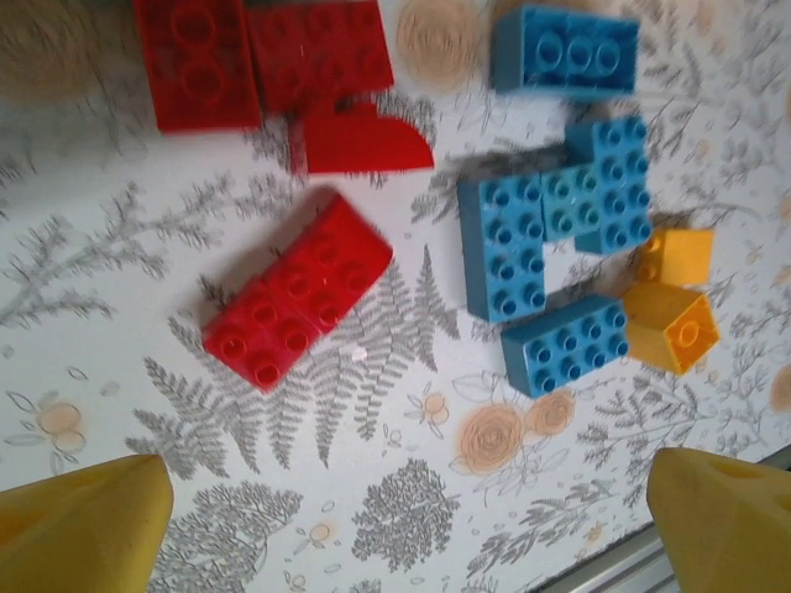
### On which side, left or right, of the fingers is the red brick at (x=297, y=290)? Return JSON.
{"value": "left"}

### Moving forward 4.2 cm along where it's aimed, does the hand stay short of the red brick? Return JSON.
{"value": true}

